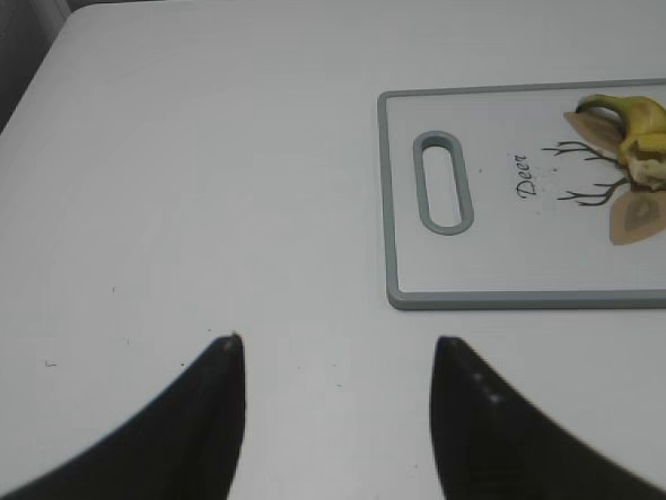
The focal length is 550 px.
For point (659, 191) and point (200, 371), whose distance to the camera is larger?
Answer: point (659, 191)
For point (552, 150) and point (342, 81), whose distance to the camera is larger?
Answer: point (342, 81)
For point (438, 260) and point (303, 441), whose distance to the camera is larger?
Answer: point (438, 260)
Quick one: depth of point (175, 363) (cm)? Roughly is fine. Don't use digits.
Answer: thirty-seven centimetres
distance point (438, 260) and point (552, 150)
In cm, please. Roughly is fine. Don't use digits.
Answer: fifteen centimetres
